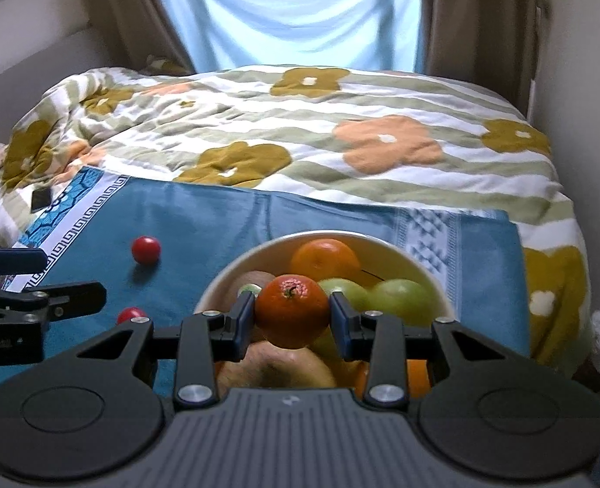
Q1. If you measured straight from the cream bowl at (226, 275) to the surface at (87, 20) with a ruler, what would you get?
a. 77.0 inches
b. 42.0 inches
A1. a

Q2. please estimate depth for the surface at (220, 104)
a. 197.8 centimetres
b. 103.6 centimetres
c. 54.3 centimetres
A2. b

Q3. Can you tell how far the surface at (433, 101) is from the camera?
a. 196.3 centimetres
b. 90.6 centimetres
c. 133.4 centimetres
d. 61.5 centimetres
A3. b

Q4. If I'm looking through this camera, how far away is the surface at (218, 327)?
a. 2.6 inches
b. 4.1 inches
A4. b

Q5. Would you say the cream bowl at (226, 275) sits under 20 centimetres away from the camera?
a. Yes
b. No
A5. b

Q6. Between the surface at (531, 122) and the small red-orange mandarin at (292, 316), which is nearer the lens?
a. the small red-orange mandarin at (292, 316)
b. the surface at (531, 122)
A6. a

